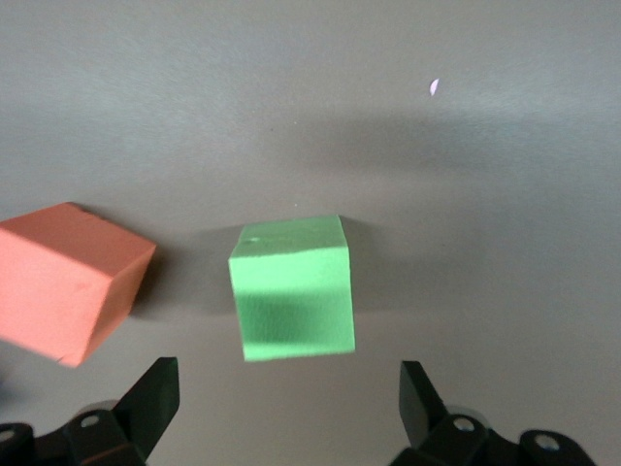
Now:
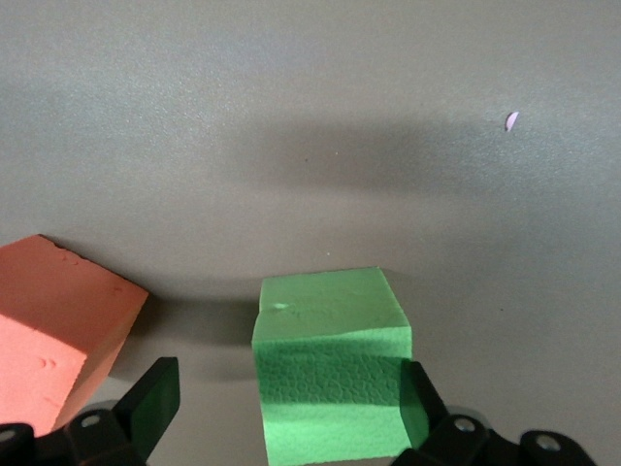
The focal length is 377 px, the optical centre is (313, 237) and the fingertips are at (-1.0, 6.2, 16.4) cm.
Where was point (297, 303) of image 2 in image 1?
[267, 237]
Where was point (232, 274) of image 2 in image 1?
[220, 225]
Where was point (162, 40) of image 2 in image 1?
[152, 42]
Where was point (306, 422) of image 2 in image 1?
[271, 324]
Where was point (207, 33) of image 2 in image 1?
[186, 34]
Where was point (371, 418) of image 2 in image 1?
[321, 321]
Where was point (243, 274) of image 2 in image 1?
[228, 225]
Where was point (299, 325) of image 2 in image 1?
[265, 249]
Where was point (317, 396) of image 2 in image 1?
[279, 303]
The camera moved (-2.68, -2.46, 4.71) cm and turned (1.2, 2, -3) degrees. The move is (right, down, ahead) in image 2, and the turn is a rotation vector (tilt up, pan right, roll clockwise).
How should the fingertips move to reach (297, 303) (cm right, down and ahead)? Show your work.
Same point in image 1: (267, 237)
Lens distortion: small
Without the rotation = (267, 237) rotated by (-1.2, -2, 3) degrees = (253, 242)
Shift in y = 242 - 303 = -61 px
Pixels from centre = 242 - 237 = 5 px
Depth = (focal length · move down - pixels from centre · move ahead) / shift = (377 · (-2.46) - 5 · 4.71) / (-61) = (-927.42 - 23.55) / (-61) = -950.97 / (-61) = 15.6 cm
Right of the camera = (x - centre x) · depth / focal length = (297 - 313) · 15.6 / 377 = -0.7 cm
Down from the camera = (y - centre y) · depth / focal length = (303 - 237) · 15.6 / 377 = 2.7 cm
From the fingertips = (right, down, depth) - fingertips = (-0.7, 2.7, 15.6) - (-1.0, 6.2, 16.4) = (0.3, -3.5, -0.8) cm
Would closing now pinch that exact spot? no
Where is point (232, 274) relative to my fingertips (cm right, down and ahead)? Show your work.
Same point in image 1: (220, 225)
Lens distortion: small
Without the rotation = (220, 225) rotated by (-1.2, -2, 3) degrees = (207, 228)
Shift in y = 228 - 274 = -46 px
Pixels from centre = 228 - 237 = -9 px
Depth = (focal length · move down - pixels from centre · move ahead) / shift = (377 · (-2.46) - (-9) · 4.71) / (-46) = (-927.42 - (-42.39)) / (-46) = -885.03 / (-46) = 19.2 cm
Right of the camera = (x - centre x) · depth / focal length = (232 - 313) · 19.2 / 377 = -4.1 cm
Down from the camera = (y - centre y) · depth / focal length = (274 - 237) · 19.2 / 377 = 1.9 cm
From the fingertips = (right, down, depth) - fingertips = (-4.1, 1.9, 19.2) - (-1.0, 6.2, 16.4) = (-3.1, -4.3, 2.8) cm
Would closing now pinch that exact spot? no
